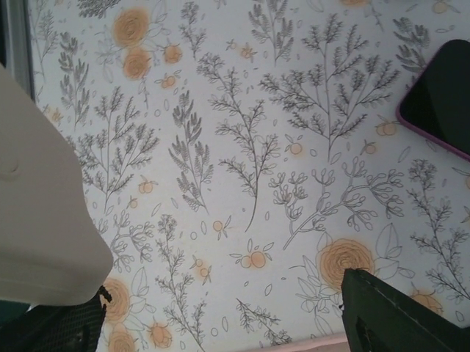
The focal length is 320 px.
[request] Tell me the sideways distance I'd have to cover to line up with the pink phone case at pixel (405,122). Reply in plain English.
[reply] The TCP must translate sideways to align with the pink phone case, by 5.1 inches to the right.
[request] Relative to the claw's center line in the wrist camera, how far up or down is the pink phone case? Reply in plain English.
[reply] The tool-frame vertical offset from the gripper line to the pink phone case comes out to 0.4 inches up.
[request] Determine the axial distance between the fingertips and the pink phone case. Reply in plain English.
[reply] The remaining forward travel before the fingers are even with the pink phone case is 6.1 inches.
